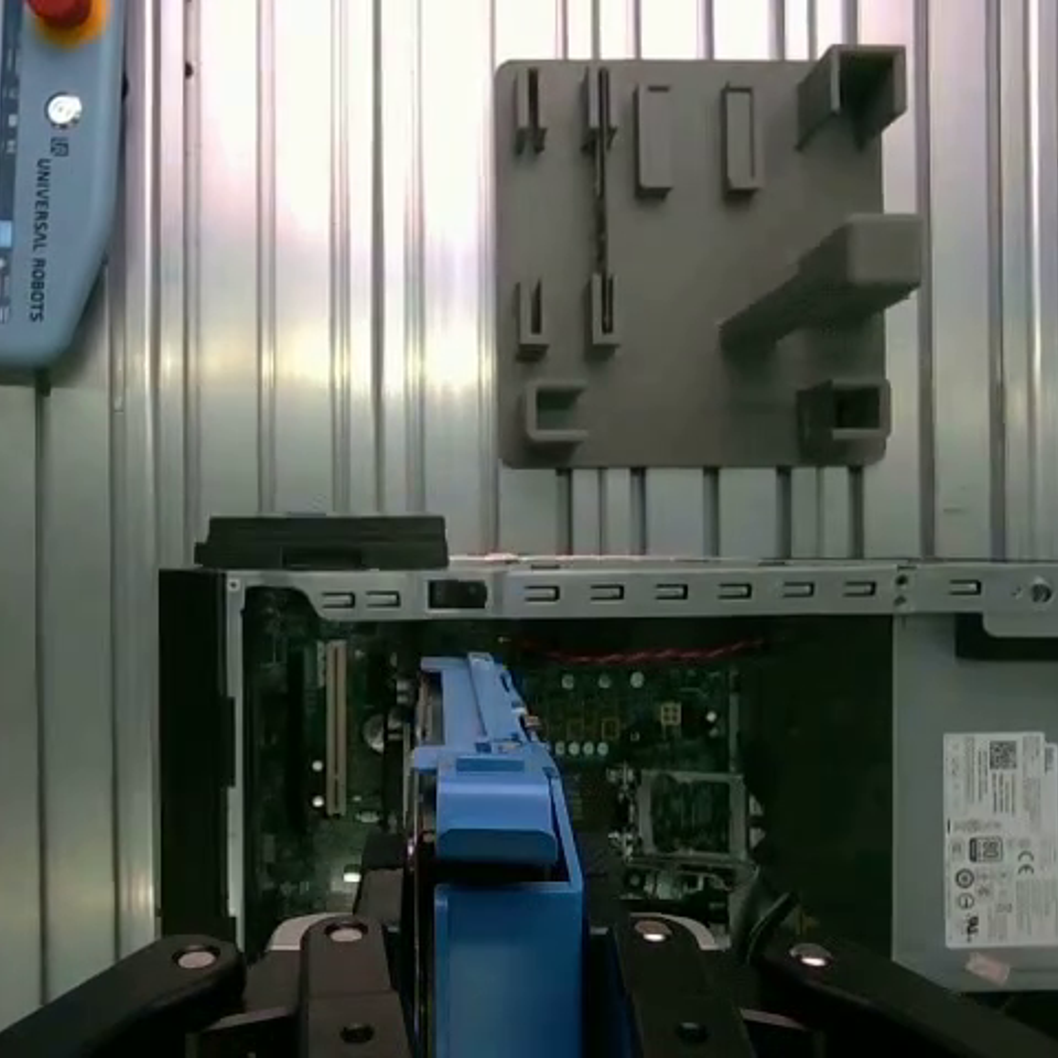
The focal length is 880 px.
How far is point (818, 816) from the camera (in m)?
0.370
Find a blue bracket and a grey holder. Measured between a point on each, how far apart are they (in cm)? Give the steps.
Blue bracket: at (508, 937), depth ≈ 12.5 cm
Grey holder: at (704, 263), depth ≈ 46.6 cm
Offset across the image ≈ 24.6 cm
Depth offset = 46.6 - 12.5 = 34.1 cm
Distance = √(offset across the image² + depth offset²) = √(24.6² + 34.1²) = 42.0 cm
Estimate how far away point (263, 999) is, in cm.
10.7
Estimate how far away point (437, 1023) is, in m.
0.122
